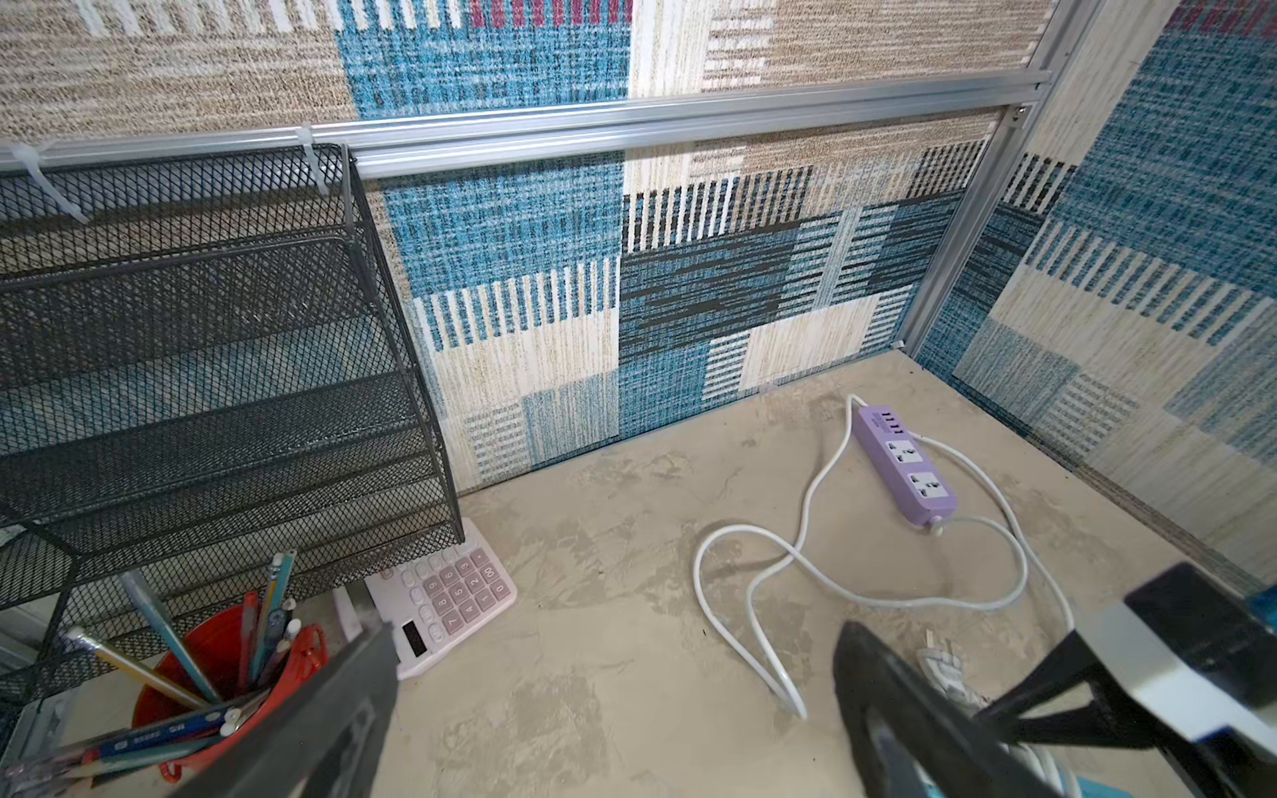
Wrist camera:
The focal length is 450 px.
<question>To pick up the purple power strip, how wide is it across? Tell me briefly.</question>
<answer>About 6.3 centimeters across.</answer>
